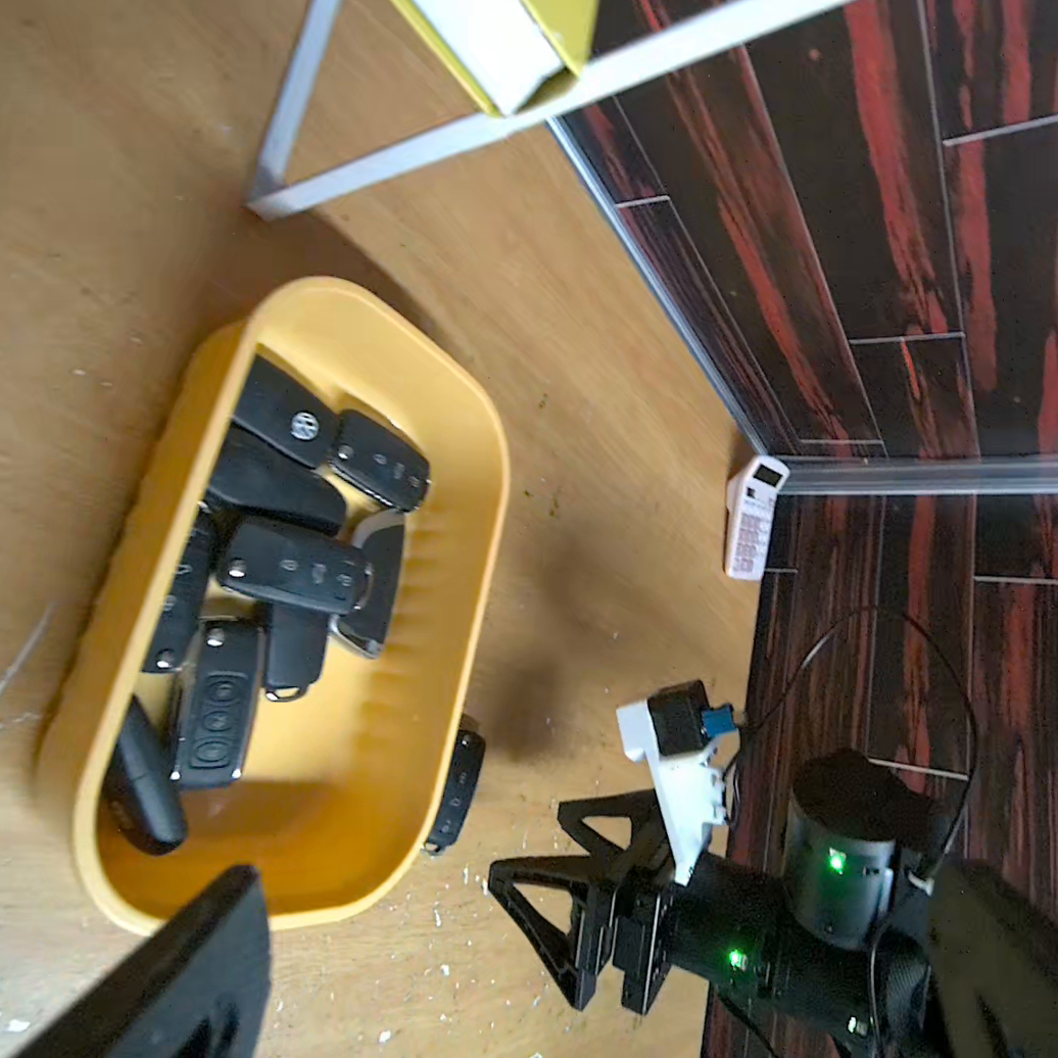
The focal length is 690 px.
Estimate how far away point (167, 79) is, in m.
0.30
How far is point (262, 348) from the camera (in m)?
0.33
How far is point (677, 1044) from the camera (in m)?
0.75
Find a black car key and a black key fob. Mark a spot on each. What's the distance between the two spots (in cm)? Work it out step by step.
Black car key: at (373, 458), depth ≈ 37.6 cm
Black key fob: at (358, 628), depth ≈ 37.1 cm
Gap across the image ≈ 8.7 cm
Depth gap = 37.6 - 37.1 = 0.5 cm
Distance = √(gap across the image² + depth gap²) = √(8.7² + 0.5²) = 8.7 cm
